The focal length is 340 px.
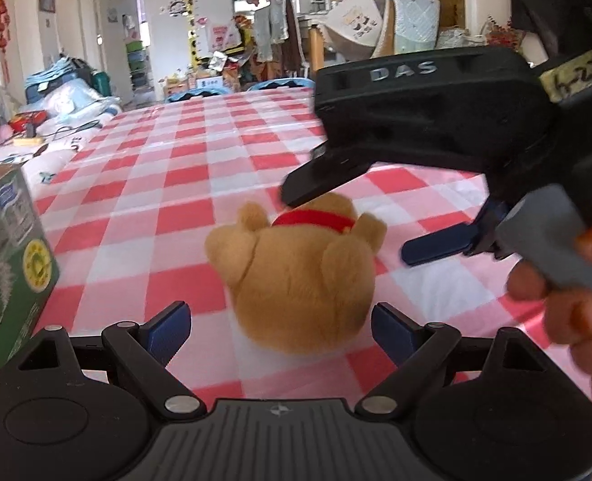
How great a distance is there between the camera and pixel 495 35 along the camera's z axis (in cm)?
119.9

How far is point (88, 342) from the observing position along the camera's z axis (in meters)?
0.083

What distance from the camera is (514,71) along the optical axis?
7.1cm

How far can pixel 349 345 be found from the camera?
16.9 cm

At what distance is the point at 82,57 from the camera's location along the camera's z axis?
280.9 cm

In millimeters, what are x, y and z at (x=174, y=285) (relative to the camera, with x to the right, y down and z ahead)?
(-81, 30, 215)

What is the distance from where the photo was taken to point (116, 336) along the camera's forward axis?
85mm

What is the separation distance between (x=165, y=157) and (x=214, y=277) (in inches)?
11.47

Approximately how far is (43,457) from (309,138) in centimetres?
47.7

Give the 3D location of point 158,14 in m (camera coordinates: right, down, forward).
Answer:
(-1.598, -2.646, 3.059)

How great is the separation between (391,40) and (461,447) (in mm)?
1904

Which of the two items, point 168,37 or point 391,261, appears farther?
point 168,37

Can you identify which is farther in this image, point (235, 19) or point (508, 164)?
point (235, 19)

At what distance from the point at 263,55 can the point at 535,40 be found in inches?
75.99

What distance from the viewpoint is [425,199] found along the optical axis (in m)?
0.299

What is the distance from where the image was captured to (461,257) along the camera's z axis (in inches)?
8.74

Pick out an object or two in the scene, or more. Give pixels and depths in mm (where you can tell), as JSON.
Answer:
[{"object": "red-and-white checked tablecloth", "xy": [193, 156], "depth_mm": 434}, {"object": "tan plush bear", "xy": [297, 278]}]

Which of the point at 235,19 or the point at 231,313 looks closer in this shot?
the point at 231,313
